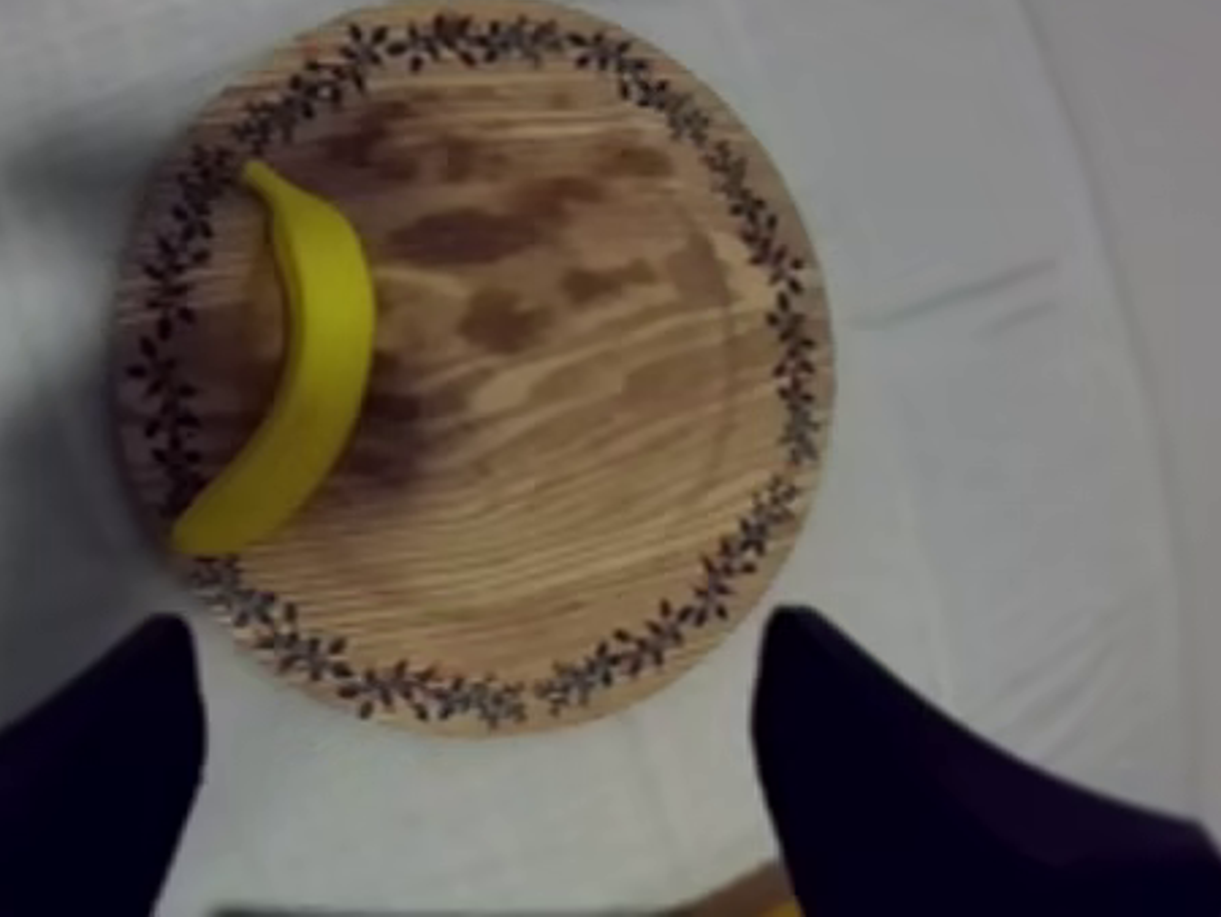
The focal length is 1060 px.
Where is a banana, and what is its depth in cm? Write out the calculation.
Pixel: (272, 476)
Edges: (251, 545), (319, 201)
Apparent span = √((319 - 251)² + (545 - 201)²) = 351 px
Real span ≈ 12.7 cm
Distance = focal length · real span / apparent span = 1060 · 12.7 / 351 = 38.4 cm
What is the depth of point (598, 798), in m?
0.44
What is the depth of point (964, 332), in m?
0.50
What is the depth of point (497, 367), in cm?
42.2
